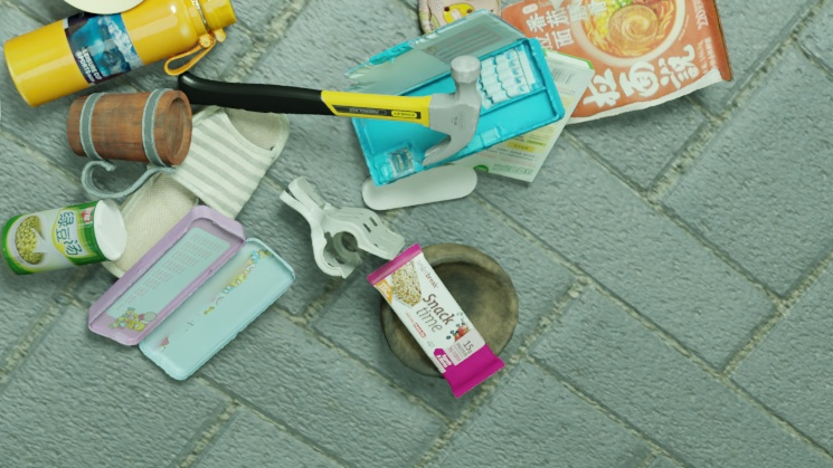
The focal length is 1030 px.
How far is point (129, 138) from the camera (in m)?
1.044
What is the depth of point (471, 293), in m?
1.179
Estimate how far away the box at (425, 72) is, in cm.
108.4
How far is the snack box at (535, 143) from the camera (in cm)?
115.1
